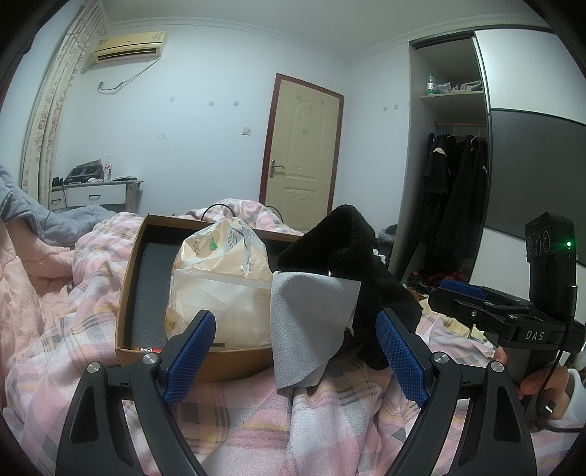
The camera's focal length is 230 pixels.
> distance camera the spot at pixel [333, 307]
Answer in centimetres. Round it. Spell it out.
Eleven centimetres
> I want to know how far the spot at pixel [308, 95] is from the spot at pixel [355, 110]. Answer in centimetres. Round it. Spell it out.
Fifty-two centimetres
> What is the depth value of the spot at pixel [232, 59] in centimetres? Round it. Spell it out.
One hundred forty-nine centimetres
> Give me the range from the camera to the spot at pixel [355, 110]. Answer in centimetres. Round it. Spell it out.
Two hundred one centimetres
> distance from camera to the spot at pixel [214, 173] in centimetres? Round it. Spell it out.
One hundred eighty-one centimetres
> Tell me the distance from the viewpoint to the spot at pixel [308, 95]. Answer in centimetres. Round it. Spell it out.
One hundred ninety-three centimetres
